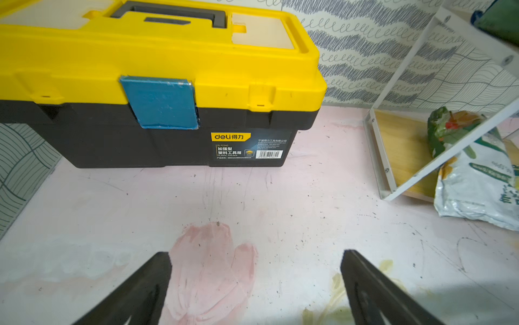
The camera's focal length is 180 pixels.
Input: I want to touch the toolbox @ column 168, row 56. How should I move, in my own frame, in metres?
Output: Left: 0.082 m, up: 0.091 m and forward: 0.129 m
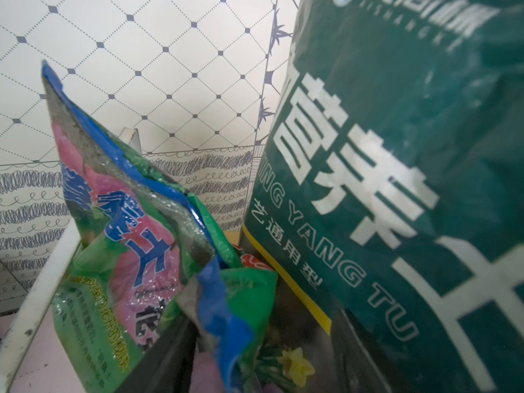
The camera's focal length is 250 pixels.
Input: I want to touch the tall dark green bag @ column 449, row 160. How should I move, in my own frame, in metres?
Output: Right: 0.048 m, up: 0.064 m and back: 0.003 m
